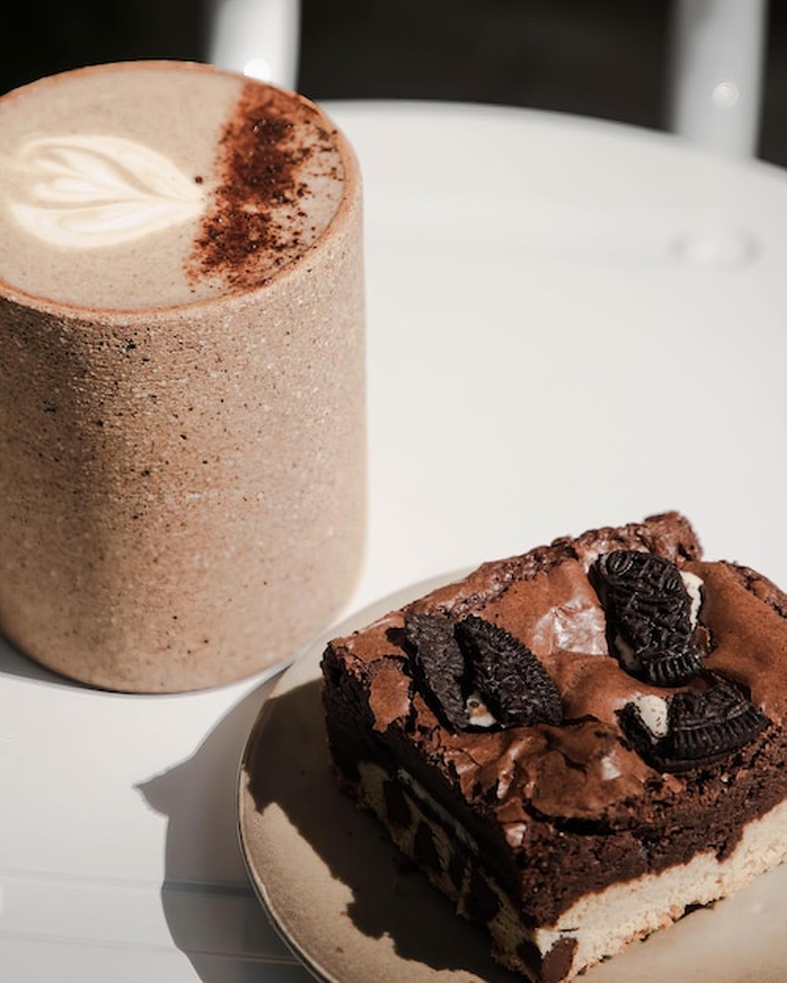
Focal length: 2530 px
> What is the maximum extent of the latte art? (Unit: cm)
4.1cm
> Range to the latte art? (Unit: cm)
57.5cm
